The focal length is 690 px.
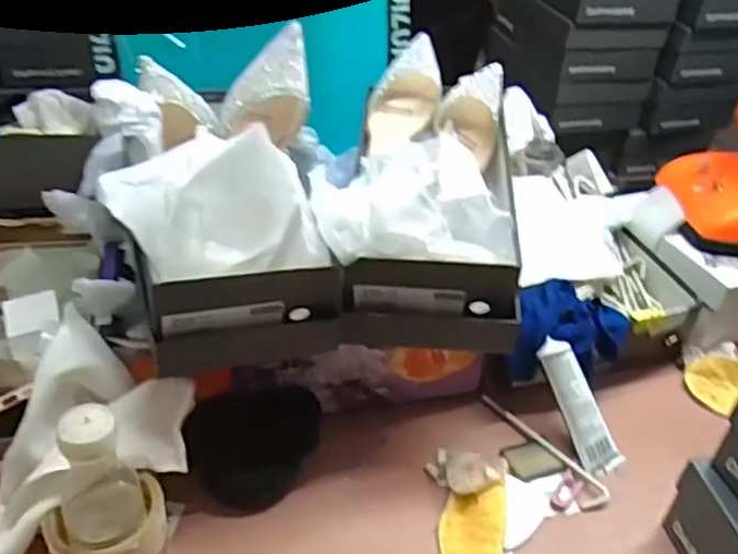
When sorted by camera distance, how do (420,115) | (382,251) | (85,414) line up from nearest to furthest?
(85,414) < (382,251) < (420,115)

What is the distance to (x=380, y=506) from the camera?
668mm

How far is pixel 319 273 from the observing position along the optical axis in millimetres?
609

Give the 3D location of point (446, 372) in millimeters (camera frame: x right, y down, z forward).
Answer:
(83, 102, 734)

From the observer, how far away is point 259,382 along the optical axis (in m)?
0.672

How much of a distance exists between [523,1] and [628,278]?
553 millimetres

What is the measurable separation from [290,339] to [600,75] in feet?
2.330

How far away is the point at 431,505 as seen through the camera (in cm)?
66.7

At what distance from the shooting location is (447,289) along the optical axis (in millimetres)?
610

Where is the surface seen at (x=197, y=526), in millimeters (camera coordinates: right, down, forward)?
(-157, 230, 641)

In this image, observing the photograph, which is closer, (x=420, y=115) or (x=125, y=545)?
(x=125, y=545)

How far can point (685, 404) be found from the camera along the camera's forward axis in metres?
0.783

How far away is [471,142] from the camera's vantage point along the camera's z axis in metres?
0.749

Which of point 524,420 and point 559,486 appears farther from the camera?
point 524,420

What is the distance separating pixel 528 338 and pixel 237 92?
1.261 feet

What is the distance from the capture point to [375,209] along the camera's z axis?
56.8cm

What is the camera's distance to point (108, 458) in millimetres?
509

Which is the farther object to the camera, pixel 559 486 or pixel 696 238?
pixel 696 238

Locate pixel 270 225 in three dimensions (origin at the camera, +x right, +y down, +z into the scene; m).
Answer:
(-0.073, -0.039, 0.518)

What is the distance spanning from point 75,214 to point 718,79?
98.3 centimetres

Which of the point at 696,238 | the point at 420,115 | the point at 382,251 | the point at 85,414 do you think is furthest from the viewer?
the point at 696,238

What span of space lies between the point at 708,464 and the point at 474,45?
3.769ft

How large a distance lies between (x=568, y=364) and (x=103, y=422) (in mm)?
450
